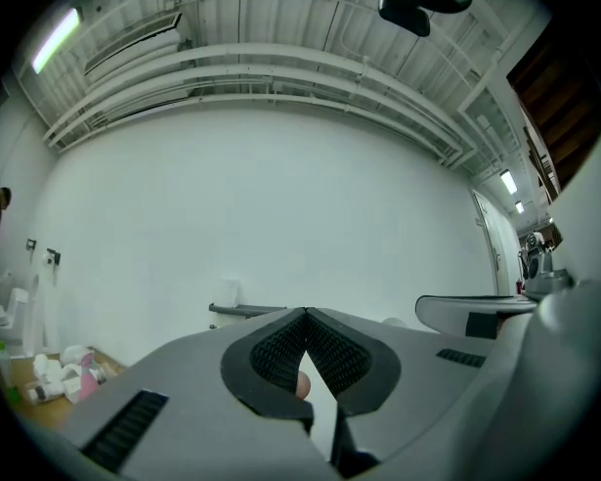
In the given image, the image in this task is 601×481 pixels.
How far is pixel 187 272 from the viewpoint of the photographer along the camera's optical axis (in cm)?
58.9

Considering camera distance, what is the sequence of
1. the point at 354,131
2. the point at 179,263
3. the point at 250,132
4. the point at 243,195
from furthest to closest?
the point at 354,131 > the point at 250,132 > the point at 243,195 > the point at 179,263

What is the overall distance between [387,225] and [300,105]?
4.536ft

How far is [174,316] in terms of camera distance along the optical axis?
0.518m

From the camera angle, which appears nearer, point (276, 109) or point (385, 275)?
point (385, 275)

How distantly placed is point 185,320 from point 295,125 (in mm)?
1464

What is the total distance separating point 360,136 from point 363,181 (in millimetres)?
586

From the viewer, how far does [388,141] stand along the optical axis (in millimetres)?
1224

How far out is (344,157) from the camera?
3.242ft

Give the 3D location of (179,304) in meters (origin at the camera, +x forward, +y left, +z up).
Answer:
(0.540, 0.557, -0.296)

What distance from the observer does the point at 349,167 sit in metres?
0.965

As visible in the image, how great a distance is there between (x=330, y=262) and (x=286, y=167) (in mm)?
627

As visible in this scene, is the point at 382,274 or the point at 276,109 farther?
the point at 276,109

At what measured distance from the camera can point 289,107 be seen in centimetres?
109.8

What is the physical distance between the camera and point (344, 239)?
78.6cm

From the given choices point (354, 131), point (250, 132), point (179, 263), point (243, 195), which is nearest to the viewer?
point (179, 263)

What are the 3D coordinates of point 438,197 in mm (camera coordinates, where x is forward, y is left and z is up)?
(1132, -1397, 428)

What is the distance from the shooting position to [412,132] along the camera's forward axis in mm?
1108

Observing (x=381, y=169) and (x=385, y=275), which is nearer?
(x=385, y=275)

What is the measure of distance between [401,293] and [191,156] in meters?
1.586

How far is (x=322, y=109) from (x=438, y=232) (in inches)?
62.24

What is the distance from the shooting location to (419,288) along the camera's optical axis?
0.790 metres

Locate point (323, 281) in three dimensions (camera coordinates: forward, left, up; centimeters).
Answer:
(69.6, -11.3, -19.7)
